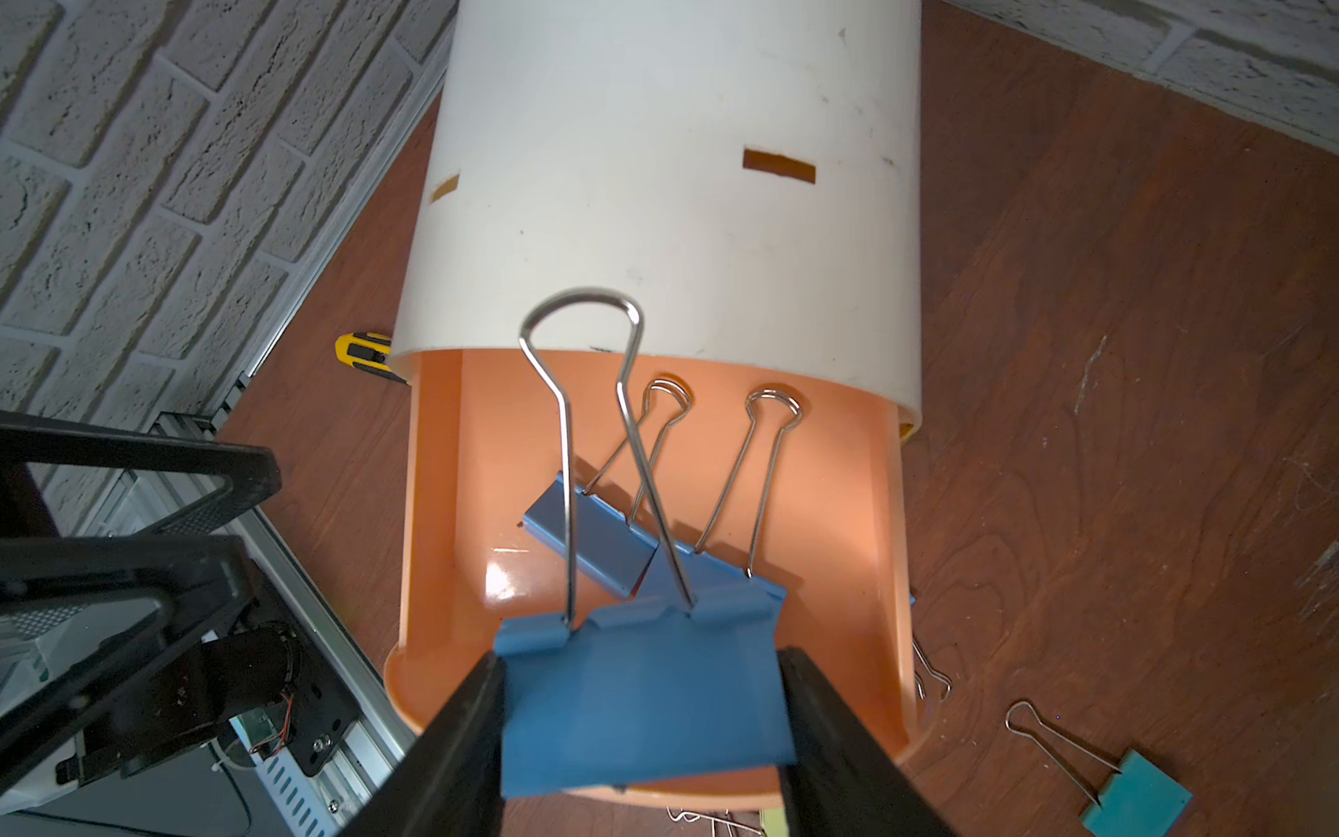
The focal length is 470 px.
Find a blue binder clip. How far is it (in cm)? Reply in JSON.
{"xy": [602, 716], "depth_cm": 7.7}
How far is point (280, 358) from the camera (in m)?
0.497
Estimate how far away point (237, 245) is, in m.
0.501
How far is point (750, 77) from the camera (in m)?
0.138
